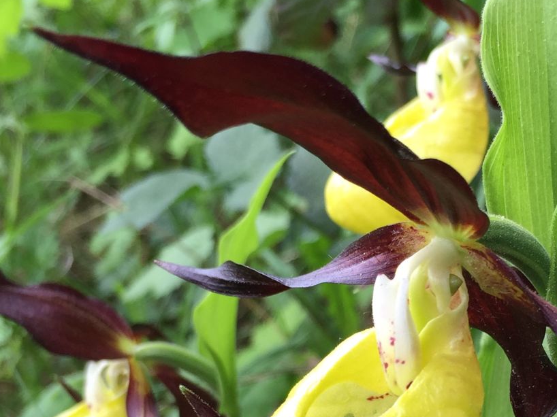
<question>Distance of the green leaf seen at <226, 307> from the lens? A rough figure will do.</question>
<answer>16 cm</answer>
